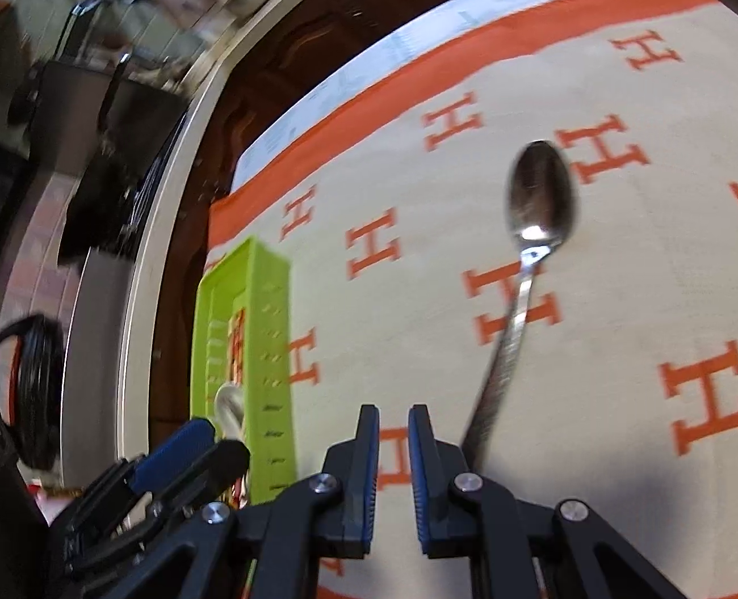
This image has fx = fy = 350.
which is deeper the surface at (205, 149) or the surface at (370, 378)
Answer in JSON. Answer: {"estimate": "surface at (205, 149)"}
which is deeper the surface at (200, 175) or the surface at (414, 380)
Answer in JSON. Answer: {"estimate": "surface at (200, 175)"}
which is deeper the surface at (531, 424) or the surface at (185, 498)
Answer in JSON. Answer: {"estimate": "surface at (531, 424)"}
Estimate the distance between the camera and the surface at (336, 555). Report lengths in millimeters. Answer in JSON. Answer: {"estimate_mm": 64}
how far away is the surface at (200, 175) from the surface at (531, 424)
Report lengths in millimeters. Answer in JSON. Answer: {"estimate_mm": 653}
